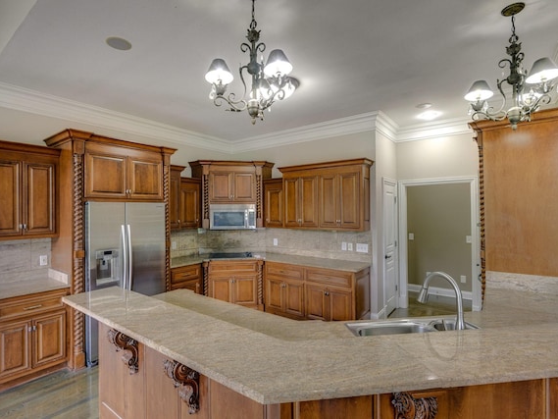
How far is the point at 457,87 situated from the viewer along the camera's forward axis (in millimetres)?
3462

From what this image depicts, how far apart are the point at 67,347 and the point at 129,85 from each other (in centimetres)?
286

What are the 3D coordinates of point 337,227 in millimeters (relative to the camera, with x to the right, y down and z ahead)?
(830, 251, 4447)

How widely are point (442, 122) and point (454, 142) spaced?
1.15 ft

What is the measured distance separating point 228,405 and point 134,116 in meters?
4.17

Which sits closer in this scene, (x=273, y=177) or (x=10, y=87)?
(x=10, y=87)

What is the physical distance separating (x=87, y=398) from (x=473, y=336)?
310 cm

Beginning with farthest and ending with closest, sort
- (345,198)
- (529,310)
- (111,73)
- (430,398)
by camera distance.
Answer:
(345,198) → (111,73) → (529,310) → (430,398)

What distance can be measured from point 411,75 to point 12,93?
4.18 metres

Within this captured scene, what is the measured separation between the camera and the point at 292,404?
110 cm

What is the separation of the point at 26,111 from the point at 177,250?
270 cm

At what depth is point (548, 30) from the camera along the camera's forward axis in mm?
2432

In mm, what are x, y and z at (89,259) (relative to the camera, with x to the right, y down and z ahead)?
(-2013, 531, 3203)

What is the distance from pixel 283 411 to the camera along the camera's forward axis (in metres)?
1.09

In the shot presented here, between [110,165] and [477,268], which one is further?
[477,268]

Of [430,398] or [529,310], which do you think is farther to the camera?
[529,310]

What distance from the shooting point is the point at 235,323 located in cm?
191

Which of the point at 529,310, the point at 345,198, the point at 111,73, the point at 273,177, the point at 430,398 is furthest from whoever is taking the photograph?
the point at 273,177

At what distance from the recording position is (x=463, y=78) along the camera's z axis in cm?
323

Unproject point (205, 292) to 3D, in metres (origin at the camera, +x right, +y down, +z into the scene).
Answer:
(-1.14, 1.29, 4.73)

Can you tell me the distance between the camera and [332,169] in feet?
14.7

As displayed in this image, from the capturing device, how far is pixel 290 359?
3.65 ft

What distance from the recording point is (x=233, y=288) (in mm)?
4743
